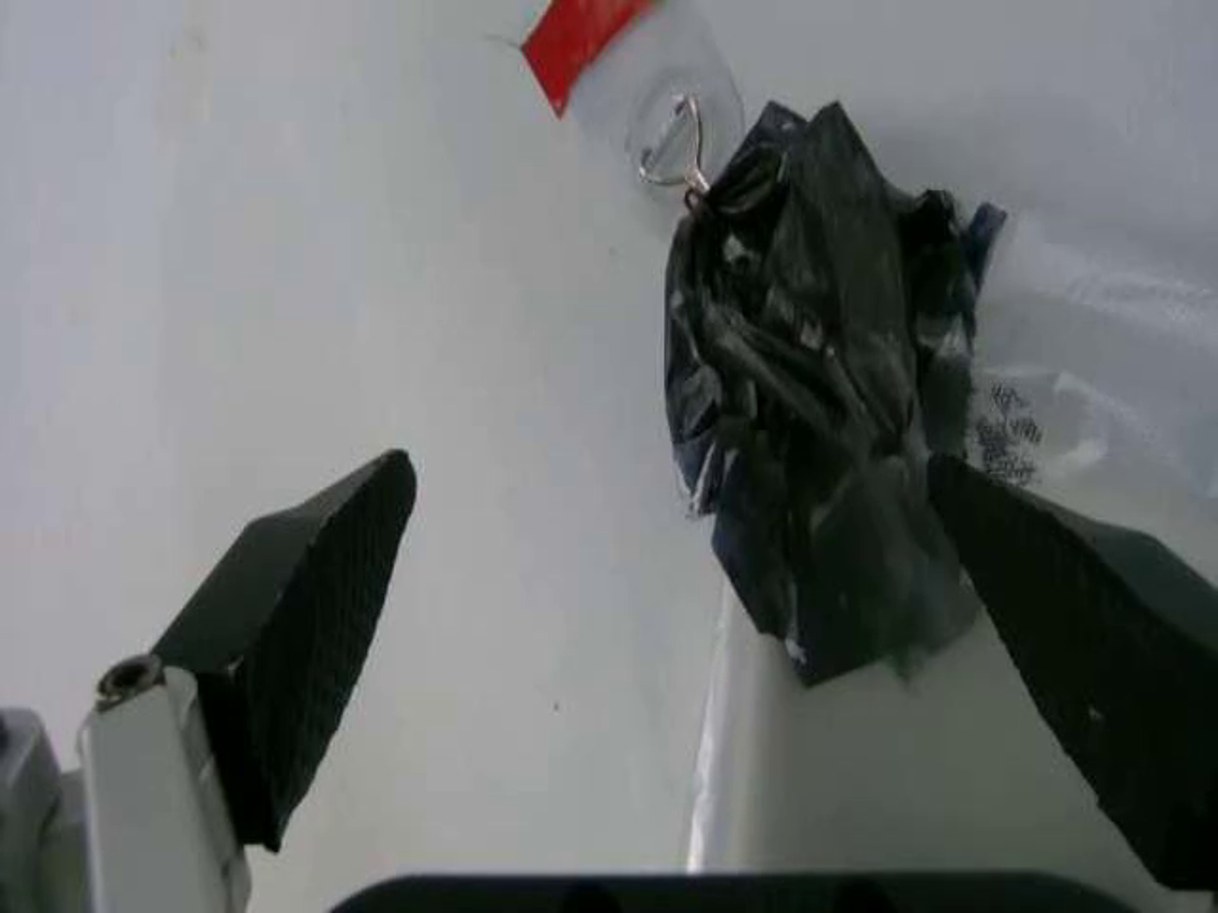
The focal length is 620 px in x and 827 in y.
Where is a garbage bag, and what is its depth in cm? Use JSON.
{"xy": [823, 284], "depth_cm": 13.6}
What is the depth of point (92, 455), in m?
0.425
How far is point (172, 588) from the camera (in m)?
0.383
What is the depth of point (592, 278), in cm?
20.7
